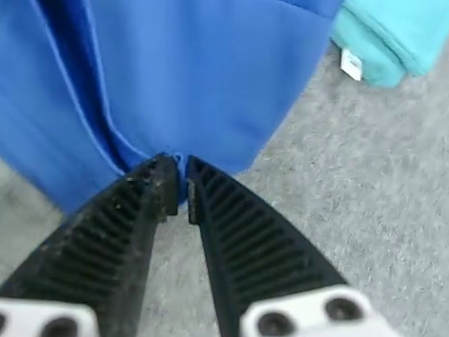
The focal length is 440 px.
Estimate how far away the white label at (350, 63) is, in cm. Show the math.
True size ≈ 1.6 cm
Opposite edges: (342, 56), (362, 73)
Size in pixels = √((362 − 342)² + (73 − 56)²) = 26 px
Depth = focal length × true size ÷ size in pixels = 440 × 1.6 ÷ 26 = 27.1 cm
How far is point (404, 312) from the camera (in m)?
0.35
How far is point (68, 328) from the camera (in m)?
0.07
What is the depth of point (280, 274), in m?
0.09
